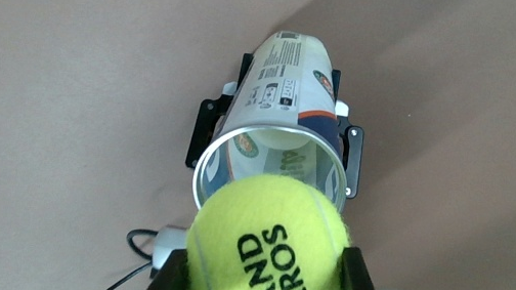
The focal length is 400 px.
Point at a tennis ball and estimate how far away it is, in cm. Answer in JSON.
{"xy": [266, 262], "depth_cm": 12.9}
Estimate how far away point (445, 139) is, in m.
0.420
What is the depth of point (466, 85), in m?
0.391
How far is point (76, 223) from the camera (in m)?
0.478
